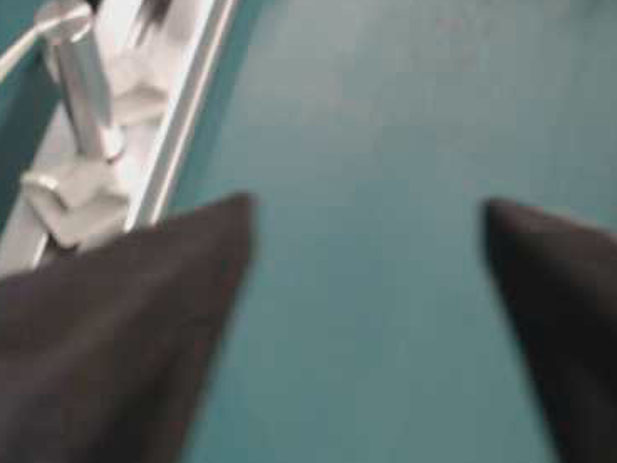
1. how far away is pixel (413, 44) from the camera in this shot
32.7 centimeters
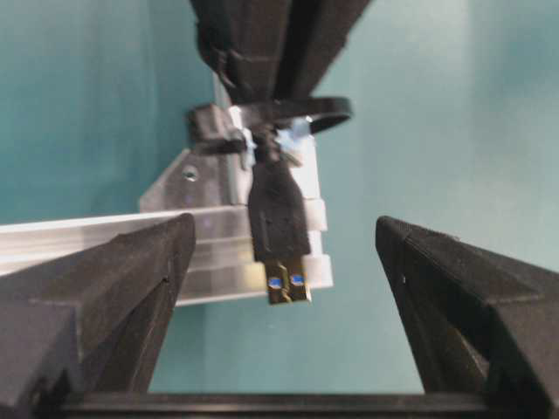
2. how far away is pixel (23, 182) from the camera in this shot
19.9 centimeters
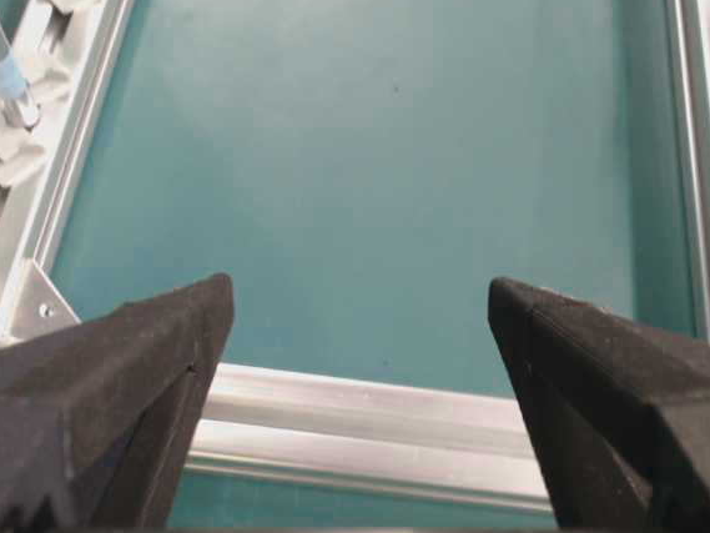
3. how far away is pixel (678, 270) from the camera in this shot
31.0 centimeters
